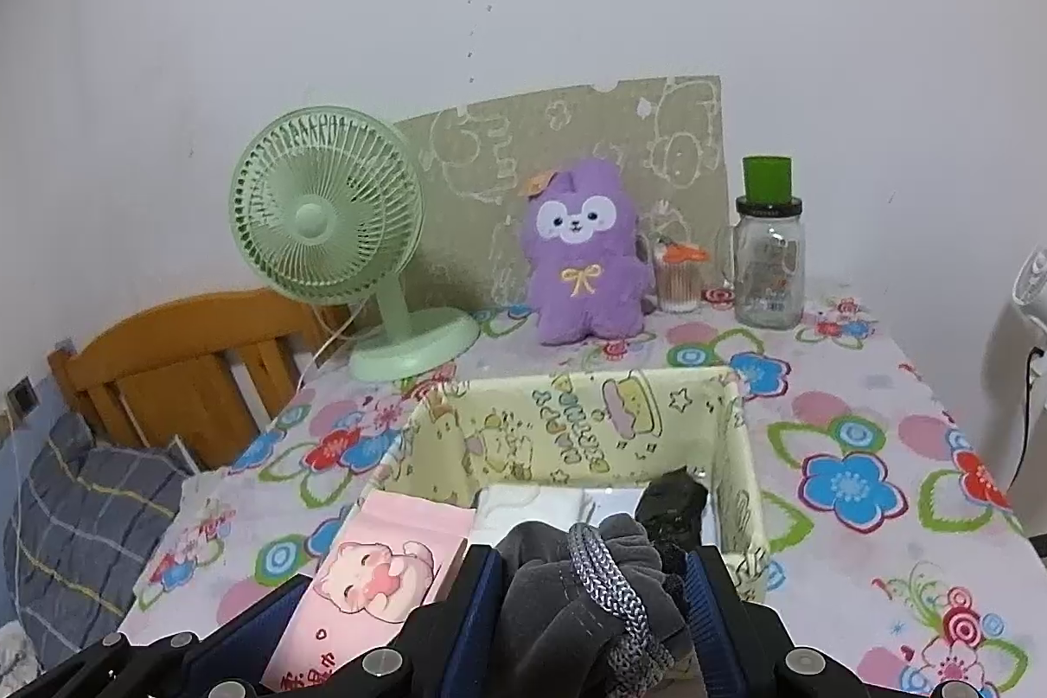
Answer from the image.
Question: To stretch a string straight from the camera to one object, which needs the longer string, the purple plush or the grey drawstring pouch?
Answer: The purple plush

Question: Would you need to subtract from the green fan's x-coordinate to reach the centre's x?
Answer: No

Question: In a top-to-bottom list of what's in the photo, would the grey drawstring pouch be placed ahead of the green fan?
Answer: No

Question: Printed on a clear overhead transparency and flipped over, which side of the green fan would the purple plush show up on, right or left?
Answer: Left

